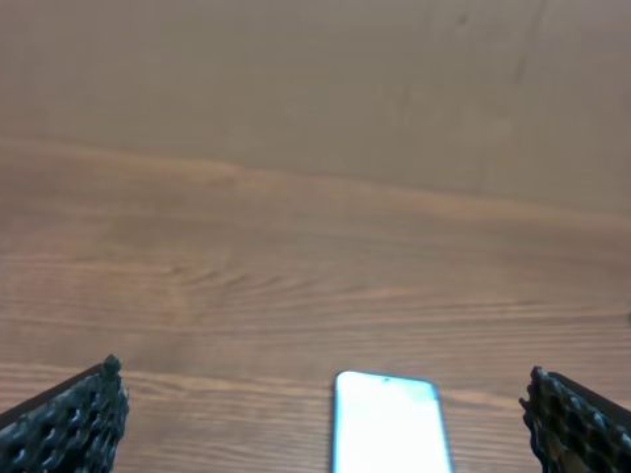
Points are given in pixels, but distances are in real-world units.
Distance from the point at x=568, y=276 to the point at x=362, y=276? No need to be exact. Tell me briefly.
Estimated: 10 inches.
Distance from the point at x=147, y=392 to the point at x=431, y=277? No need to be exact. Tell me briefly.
Estimated: 11 inches.
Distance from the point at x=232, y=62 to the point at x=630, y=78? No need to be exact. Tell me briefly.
Estimated: 21 inches.
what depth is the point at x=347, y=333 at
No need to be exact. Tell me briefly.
About 14 inches from the camera.
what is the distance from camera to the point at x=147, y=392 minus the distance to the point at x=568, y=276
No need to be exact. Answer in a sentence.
That's about -8 inches.
